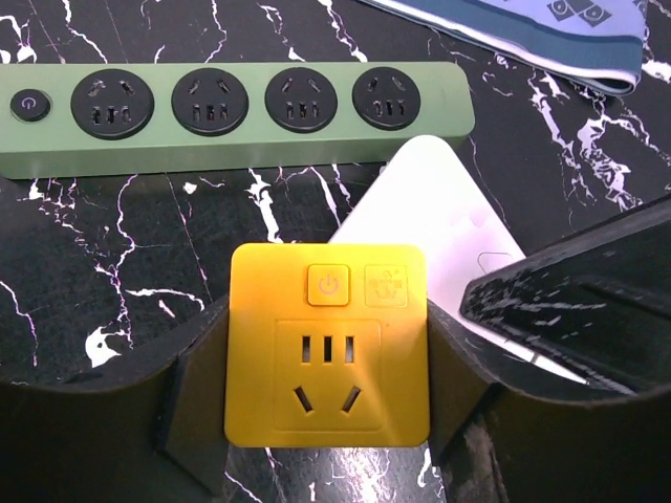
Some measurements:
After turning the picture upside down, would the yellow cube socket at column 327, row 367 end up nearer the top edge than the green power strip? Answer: yes
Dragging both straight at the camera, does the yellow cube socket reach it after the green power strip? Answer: no
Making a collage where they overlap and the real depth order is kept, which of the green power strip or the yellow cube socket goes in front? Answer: the yellow cube socket
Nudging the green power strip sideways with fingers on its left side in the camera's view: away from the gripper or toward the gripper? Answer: toward the gripper
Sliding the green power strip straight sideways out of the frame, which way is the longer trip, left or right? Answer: right
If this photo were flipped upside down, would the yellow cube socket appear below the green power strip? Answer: no
